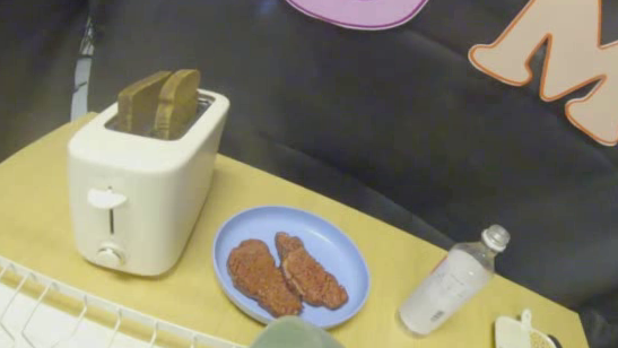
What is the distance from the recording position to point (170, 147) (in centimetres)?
37.0

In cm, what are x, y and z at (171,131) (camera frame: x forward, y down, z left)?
(40.9, -6.5, 15.8)

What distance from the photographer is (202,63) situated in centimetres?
73.5

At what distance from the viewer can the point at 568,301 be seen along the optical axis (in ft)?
2.16

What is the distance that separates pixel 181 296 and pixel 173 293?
0.43 inches

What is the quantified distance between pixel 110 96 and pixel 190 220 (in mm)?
599

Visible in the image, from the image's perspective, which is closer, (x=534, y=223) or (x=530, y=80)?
(x=530, y=80)

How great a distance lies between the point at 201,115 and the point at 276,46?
12.12 inches

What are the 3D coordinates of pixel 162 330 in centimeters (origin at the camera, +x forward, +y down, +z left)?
(33.4, 17.3, 16.1)

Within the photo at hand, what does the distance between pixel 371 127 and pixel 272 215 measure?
0.30 meters

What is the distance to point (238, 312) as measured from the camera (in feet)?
1.28

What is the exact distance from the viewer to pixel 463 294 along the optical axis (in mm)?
378

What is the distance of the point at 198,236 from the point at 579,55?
0.71m

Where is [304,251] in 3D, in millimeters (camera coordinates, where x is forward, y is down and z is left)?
(494, 120, 7)

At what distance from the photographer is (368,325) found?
0.42 m

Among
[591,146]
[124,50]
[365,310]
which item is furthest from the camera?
[124,50]

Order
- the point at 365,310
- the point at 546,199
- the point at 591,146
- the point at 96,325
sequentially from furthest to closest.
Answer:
the point at 546,199, the point at 591,146, the point at 365,310, the point at 96,325

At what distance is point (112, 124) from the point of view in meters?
0.40

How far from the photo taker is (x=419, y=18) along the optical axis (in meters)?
0.59

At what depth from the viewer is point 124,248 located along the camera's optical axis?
368 millimetres

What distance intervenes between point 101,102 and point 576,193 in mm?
1113

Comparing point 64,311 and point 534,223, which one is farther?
point 534,223

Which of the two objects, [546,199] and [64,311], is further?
[546,199]
